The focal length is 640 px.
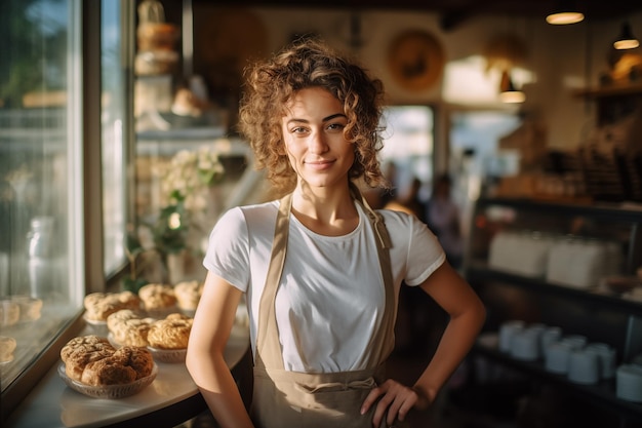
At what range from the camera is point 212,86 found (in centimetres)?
712

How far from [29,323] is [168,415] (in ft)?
1.90

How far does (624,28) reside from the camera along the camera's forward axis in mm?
3500

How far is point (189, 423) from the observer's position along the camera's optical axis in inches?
95.4

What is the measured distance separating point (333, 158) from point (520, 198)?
274 centimetres

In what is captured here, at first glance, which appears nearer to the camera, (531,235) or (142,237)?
(142,237)

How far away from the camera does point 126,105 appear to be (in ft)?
11.7

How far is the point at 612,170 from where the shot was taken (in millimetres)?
3738

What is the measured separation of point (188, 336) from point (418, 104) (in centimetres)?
697

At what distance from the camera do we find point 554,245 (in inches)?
147

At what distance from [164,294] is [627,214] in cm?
224

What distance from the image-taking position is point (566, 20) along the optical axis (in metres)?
3.25

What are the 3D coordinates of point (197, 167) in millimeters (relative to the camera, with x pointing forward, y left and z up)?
(3004, 577, 216)

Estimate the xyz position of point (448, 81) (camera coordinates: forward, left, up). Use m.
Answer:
(8.41, -1.67, 1.73)

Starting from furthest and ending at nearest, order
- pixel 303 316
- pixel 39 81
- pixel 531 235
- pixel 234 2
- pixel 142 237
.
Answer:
pixel 234 2 > pixel 531 235 > pixel 142 237 > pixel 39 81 > pixel 303 316

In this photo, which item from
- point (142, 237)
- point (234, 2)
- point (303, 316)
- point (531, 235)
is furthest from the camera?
point (234, 2)

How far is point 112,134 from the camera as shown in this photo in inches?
130

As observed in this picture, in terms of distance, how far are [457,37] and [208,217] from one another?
6037 millimetres

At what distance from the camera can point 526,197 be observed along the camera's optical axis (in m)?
4.16

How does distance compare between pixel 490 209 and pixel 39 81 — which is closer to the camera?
pixel 39 81

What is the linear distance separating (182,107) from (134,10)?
25.3 inches

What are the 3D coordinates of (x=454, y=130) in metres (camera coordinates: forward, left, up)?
(8.56, -1.78, 1.11)

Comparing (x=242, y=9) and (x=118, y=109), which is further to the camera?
(x=242, y=9)
